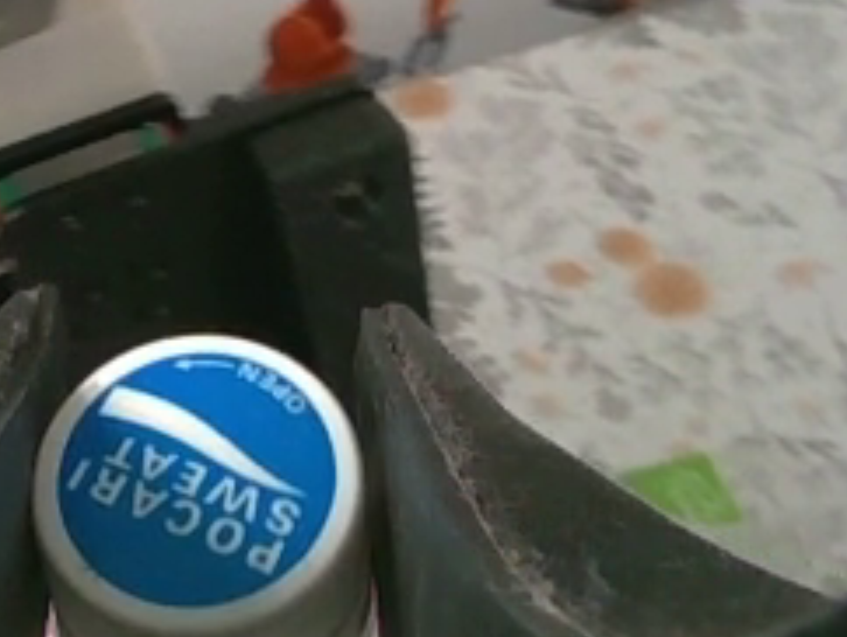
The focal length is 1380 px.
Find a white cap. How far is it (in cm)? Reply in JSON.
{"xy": [197, 463], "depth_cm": 11.9}
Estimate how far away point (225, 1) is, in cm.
90.7
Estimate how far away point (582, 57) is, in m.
0.90
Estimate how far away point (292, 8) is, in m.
0.93
